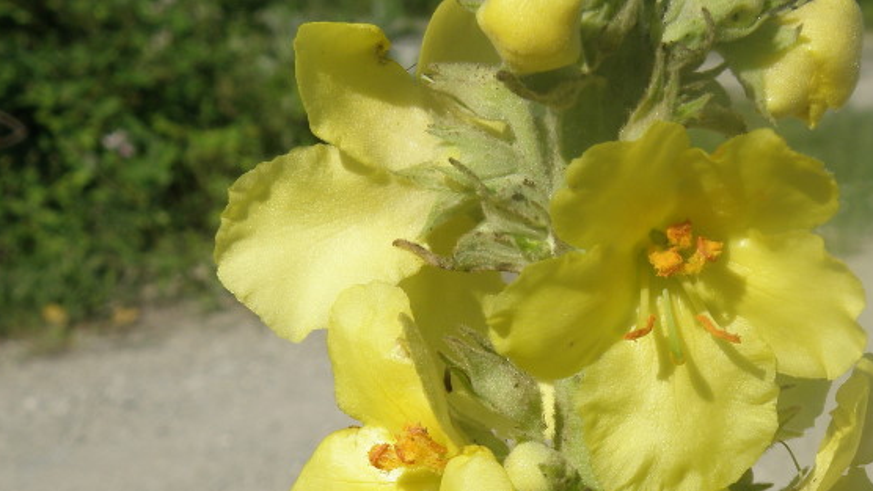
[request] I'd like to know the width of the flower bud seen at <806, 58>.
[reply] Just about 14 millimetres.
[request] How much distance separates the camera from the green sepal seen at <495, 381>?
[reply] I'd estimate 234 millimetres.
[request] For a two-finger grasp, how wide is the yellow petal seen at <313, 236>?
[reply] I'd put it at 18 millimetres.
